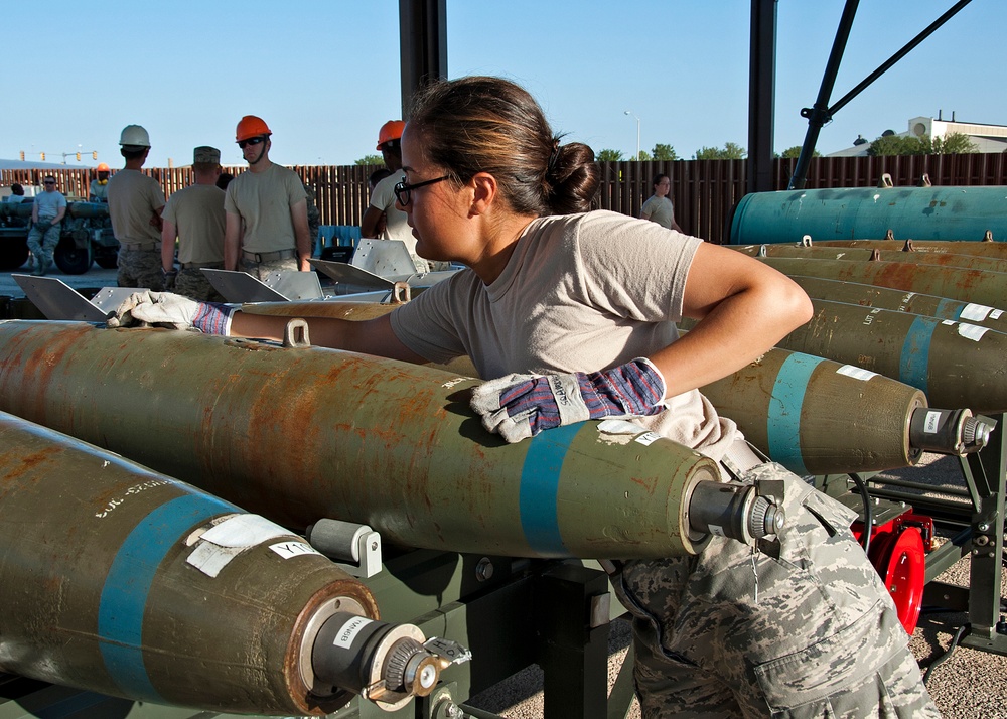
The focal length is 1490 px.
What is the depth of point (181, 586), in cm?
170.5
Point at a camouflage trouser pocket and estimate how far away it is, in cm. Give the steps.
Position in the image: (835, 671)
Edge pixels: (766, 703), (903, 634)
Size in the image = √((903 − 766)² + (703 − 634)²) = 153 px
Actual size ≈ 19.8 cm
Depth = focal length × actual size ÷ size in the image = 1490 × 19.8 ÷ 153 = 192.8 cm
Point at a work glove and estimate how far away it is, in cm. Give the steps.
Position in the image: (568, 398)
Edge pixels: (475, 410), (663, 386)
Size in the image = √((663 − 475)² + (410 − 386)²) = 190 px
Actual size ≈ 24.3 cm
Depth = focal length × actual size ÷ size in the image = 1490 × 24.3 ÷ 190 = 190.6 cm
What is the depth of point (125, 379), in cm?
231.5
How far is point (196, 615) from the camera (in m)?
1.687
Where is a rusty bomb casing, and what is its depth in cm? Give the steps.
Position in the image: (765, 403)
Edge pixels: (242, 307), (906, 433)
Size in the image = √((906 − 242)² + (433 − 307)²) = 676 px
Actual size ≈ 117.1 cm
Depth = focal length × actual size ÷ size in the image = 1490 × 117.1 ÷ 676 = 258.1 cm
